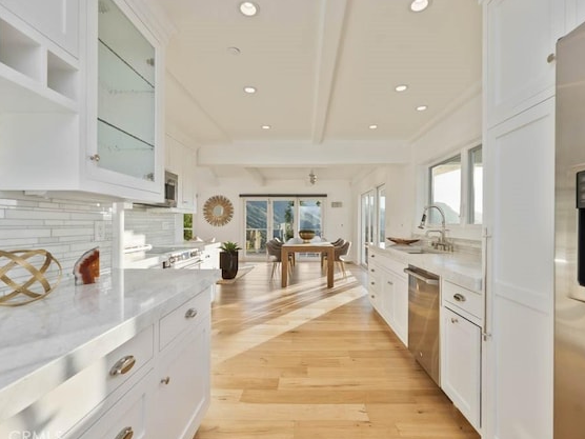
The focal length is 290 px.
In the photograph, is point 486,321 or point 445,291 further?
point 445,291

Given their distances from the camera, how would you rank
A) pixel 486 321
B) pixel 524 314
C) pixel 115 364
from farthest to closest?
pixel 486 321 > pixel 524 314 > pixel 115 364

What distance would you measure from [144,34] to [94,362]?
1687 millimetres

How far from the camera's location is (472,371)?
4.98ft

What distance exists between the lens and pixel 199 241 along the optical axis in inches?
170

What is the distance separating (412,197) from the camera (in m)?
4.12

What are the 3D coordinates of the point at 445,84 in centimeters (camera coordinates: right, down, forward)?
(141, -123, 258)

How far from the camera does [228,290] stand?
16.1 feet

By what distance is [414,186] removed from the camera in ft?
13.5

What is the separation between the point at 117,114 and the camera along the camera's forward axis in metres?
1.43

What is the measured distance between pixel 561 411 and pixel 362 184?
7.05 m

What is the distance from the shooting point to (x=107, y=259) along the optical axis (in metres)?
1.78

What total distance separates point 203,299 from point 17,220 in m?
0.87

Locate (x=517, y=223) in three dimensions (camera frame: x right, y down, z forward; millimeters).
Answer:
(966, 19, 1193)

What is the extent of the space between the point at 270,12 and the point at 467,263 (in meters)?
2.15

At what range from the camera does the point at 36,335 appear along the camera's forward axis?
0.76 meters

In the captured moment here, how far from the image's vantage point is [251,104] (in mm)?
3140

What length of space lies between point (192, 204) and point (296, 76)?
2608 millimetres

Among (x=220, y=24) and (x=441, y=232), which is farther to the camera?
(x=441, y=232)

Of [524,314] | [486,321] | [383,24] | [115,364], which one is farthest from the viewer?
[383,24]

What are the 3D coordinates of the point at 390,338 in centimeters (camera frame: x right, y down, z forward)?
(100, 121, 285)

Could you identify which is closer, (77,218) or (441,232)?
(77,218)

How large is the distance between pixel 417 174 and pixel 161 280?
371 cm
